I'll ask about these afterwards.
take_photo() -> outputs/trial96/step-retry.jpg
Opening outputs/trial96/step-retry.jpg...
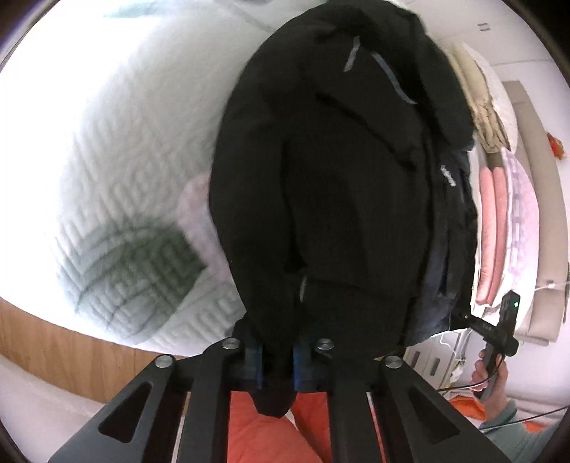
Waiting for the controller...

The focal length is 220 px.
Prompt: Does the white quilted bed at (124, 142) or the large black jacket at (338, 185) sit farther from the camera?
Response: The large black jacket

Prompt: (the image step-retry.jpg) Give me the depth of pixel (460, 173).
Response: 34.6 cm

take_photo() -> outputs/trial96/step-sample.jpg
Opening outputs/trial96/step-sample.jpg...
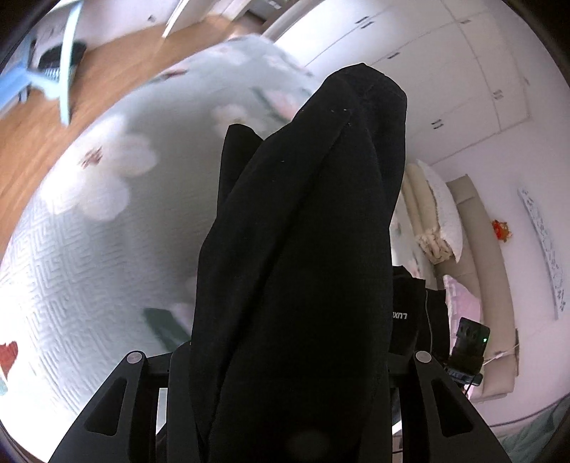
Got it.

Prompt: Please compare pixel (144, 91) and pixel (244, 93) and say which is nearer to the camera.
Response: Pixel (144, 91)

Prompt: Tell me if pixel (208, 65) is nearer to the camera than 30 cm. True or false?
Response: False

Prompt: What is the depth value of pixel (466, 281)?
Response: 123.2 cm

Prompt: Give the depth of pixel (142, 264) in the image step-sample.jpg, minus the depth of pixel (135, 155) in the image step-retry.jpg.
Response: 11.5 cm

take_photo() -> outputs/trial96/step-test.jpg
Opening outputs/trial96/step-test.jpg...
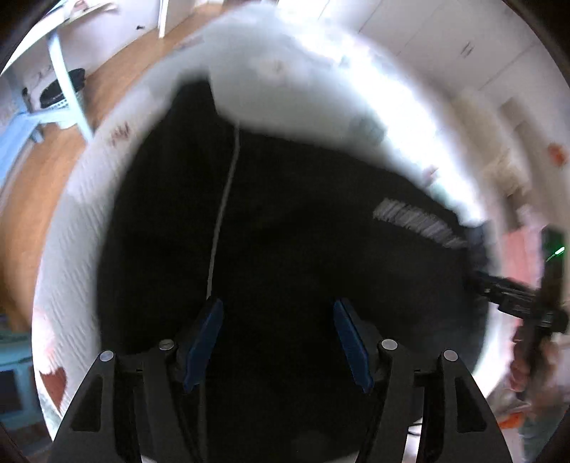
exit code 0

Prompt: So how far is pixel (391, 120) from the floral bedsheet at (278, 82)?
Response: 32.3 cm

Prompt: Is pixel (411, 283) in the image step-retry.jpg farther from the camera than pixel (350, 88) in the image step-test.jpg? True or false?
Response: False

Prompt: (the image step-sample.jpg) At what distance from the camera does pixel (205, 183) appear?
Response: 34.3 cm

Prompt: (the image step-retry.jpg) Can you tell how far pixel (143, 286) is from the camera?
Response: 14.3 cm

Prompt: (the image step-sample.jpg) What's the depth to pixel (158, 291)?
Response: 24.7 cm

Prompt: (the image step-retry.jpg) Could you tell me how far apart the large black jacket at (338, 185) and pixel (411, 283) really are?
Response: 16.9 cm

